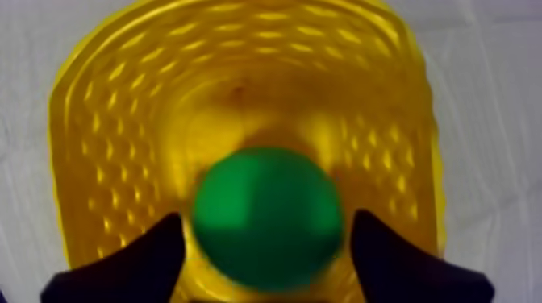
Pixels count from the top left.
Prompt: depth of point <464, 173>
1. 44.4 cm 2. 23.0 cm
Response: 2.

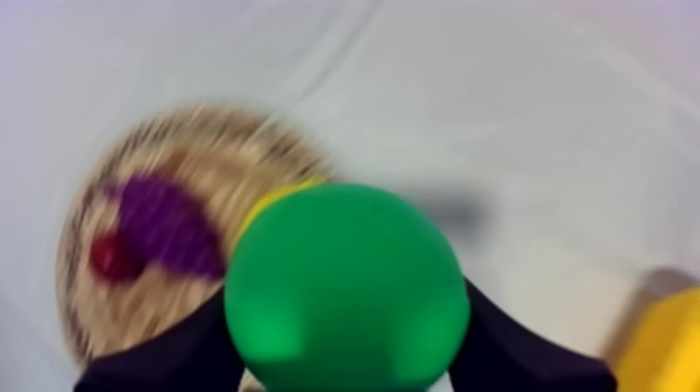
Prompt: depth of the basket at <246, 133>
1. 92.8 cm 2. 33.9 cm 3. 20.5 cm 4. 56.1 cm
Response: 2.

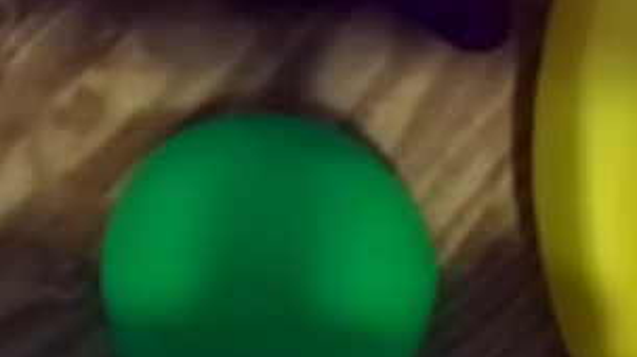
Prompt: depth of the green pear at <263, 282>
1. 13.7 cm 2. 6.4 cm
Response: 1.

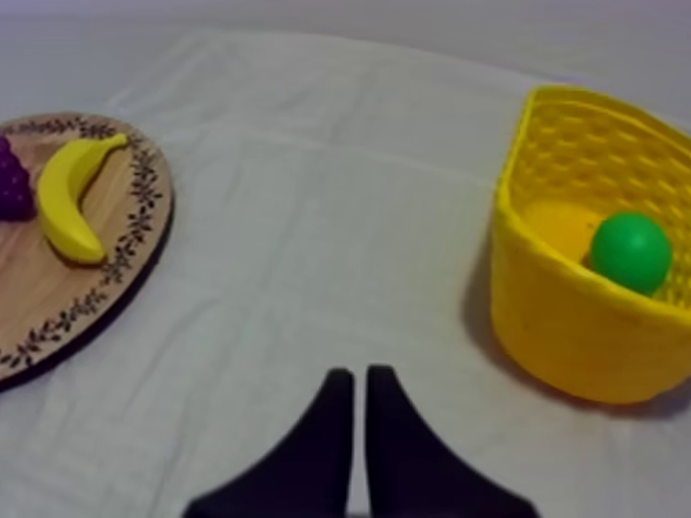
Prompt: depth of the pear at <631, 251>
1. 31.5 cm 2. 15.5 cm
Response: 1.

